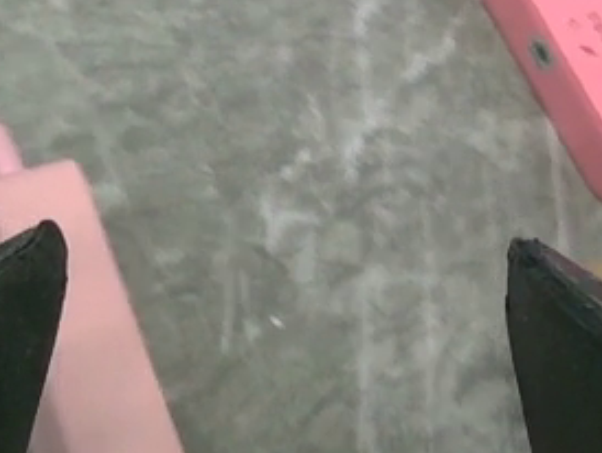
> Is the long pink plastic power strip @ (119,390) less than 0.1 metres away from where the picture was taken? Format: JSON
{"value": false}
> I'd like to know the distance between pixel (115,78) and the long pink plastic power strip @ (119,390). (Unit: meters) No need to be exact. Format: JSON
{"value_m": 0.12}
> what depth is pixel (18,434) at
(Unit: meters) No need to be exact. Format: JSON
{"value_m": 0.13}
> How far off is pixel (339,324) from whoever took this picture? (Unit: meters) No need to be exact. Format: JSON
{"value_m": 0.31}
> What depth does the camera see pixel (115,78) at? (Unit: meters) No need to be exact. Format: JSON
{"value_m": 0.30}
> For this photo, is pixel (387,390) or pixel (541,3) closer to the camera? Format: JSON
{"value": "pixel (387,390)"}
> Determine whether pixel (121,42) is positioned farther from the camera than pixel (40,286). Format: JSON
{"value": true}
